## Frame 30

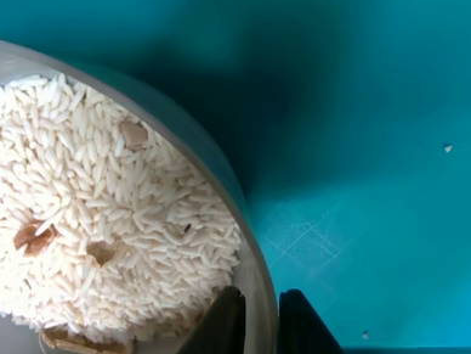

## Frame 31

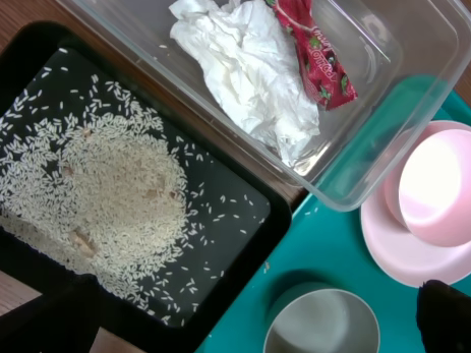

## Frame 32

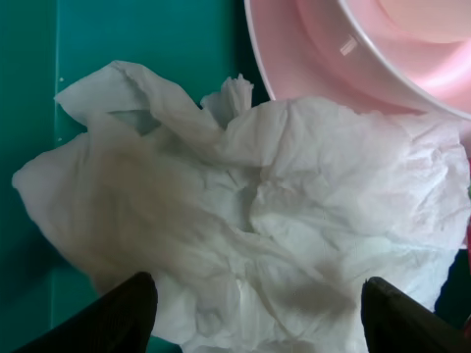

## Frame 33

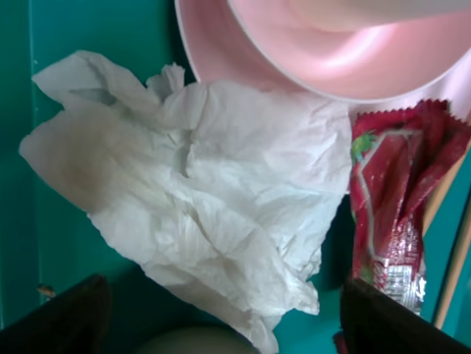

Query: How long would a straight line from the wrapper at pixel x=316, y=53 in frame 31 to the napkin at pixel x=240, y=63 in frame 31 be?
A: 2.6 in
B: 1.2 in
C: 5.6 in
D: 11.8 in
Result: A
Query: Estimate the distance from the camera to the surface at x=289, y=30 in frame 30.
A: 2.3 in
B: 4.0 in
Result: B
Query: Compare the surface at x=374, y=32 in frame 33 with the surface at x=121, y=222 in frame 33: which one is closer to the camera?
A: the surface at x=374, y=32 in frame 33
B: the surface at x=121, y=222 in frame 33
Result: B
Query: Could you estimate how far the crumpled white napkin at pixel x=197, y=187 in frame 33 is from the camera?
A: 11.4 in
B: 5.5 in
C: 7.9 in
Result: B
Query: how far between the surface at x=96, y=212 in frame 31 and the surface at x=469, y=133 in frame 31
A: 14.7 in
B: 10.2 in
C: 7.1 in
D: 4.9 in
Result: A
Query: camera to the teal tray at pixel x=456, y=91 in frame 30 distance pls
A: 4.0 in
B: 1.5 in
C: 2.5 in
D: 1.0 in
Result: A
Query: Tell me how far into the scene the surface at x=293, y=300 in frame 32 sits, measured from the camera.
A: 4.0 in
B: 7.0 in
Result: A
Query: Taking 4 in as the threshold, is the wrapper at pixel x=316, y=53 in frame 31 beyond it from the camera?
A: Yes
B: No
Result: A
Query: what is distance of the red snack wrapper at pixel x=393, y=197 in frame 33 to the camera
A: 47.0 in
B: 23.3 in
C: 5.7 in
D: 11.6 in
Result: C
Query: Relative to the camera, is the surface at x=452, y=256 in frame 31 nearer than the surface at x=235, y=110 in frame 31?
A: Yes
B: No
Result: B
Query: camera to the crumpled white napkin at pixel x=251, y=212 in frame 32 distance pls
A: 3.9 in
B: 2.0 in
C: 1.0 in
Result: A
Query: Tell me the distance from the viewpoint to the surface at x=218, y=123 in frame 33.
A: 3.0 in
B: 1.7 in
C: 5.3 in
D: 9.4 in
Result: C
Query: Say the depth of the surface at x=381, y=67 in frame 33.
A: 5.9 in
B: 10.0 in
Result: A
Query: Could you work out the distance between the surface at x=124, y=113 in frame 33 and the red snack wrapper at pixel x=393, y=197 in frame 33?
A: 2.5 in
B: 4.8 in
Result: B
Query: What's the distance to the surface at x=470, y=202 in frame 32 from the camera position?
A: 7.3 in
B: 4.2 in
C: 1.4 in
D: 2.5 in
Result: B
